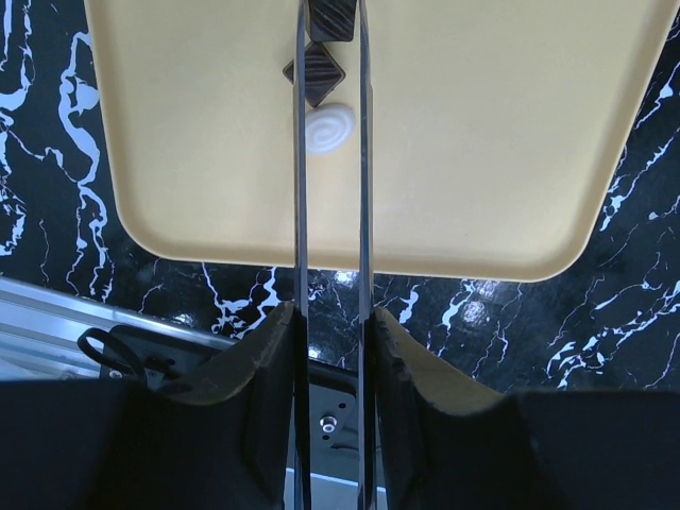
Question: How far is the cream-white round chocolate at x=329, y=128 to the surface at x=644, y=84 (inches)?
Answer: 7.2 in

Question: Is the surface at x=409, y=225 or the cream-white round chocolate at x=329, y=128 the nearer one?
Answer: the cream-white round chocolate at x=329, y=128

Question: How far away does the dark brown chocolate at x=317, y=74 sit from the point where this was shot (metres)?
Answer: 0.224 m

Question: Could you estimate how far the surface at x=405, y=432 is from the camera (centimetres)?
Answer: 8.3 cm

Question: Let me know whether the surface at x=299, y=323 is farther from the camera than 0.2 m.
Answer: nope

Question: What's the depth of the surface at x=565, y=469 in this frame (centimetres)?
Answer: 3.2 cm

